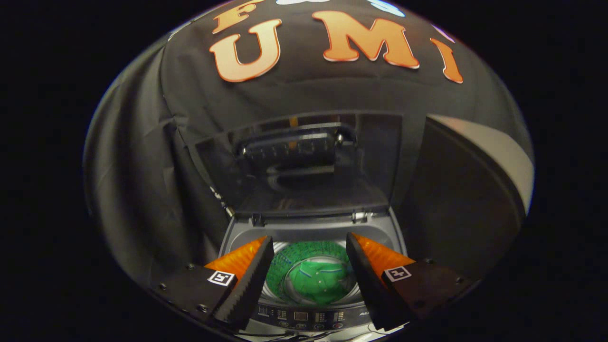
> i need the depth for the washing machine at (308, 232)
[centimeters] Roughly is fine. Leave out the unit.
30
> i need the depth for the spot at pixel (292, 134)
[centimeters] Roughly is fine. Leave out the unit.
21
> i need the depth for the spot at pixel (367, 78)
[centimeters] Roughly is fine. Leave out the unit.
40
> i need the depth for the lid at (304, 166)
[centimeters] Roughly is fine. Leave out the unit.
24
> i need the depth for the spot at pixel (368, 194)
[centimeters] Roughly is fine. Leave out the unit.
26
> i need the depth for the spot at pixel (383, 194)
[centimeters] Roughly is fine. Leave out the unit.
26
